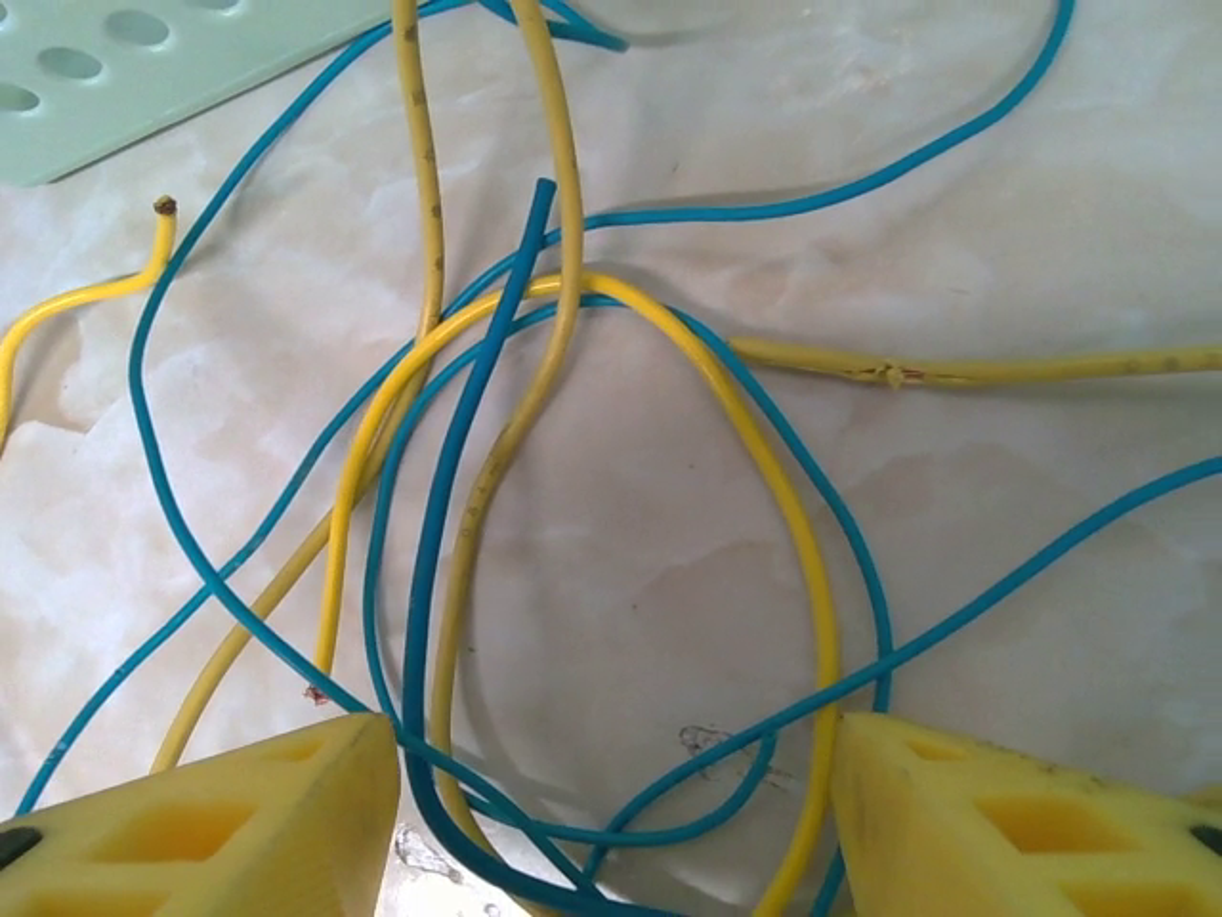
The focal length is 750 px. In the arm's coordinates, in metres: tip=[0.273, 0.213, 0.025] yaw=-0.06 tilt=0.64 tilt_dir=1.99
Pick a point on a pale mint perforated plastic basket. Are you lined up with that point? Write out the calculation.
Pale mint perforated plastic basket: pixel (96, 71)
Where the gripper would land if it went straight down: (652, 722)
Error right in the image ≈ -0.089 m
Error up in the image ≈ 0.106 m
Image right, in the arm's axes = (cos(yaw), sin(yaw)) = (cos(-0.06), sin(-0.06)) = (0.998, -0.060)
Image up, in the arm's axes = (-sin(yaw), cos(yaw)) = (0.060, 0.998)
Move = error right × image right + error up × image up = -0.089 × (0.998, -0.060) + 0.106 × (0.060, 0.998) = (-0.082, 0.111) m
Goal = tip + move = (0.273, 0.213) + (-0.082, 0.111) = (0.191, 0.324) m
Distance to move = √((-0.082)² + 0.111²) = 0.138 m
Lined up (within 0.02 m)? 0.138 ≥ 0.02, so no
